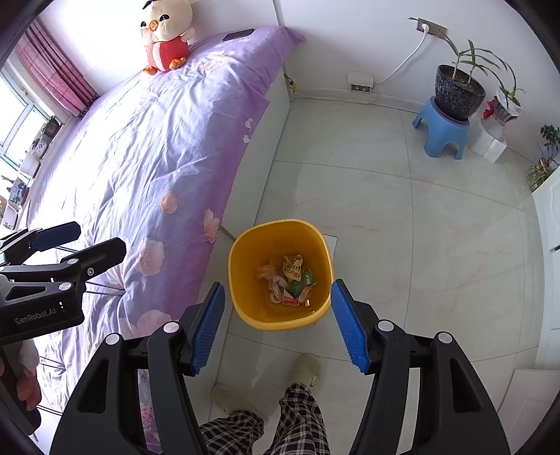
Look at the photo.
So which is further, the point at (x=331, y=112) or the point at (x=281, y=373)? Answer in a sentence. Answer: Of the pair the point at (x=331, y=112) and the point at (x=281, y=373), the one farther out is the point at (x=331, y=112).
Please determine how far apart the point at (x=281, y=373) and the point at (x=141, y=344) are. Answer in a sentence. Answer: The point at (x=141, y=344) lies at a distance from the point at (x=281, y=373) of about 75.8 cm.
Depth of the point at (x=168, y=283) from the viewer? Tell me briefly. Answer: The scene depth at the point at (x=168, y=283) is 38.1 cm.
Work out how far the point at (x=301, y=353) is from the camera's viewpoint. Answer in a sentence. Answer: The camera is separated from the point at (x=301, y=353) by 67.9 cm.
Please determine how far apart the point at (x=331, y=112) and the point at (x=243, y=322) are. Answer in a sentence. Answer: Measured in 3D, the distance from the point at (x=331, y=112) to the point at (x=243, y=322) is 114.1 cm.
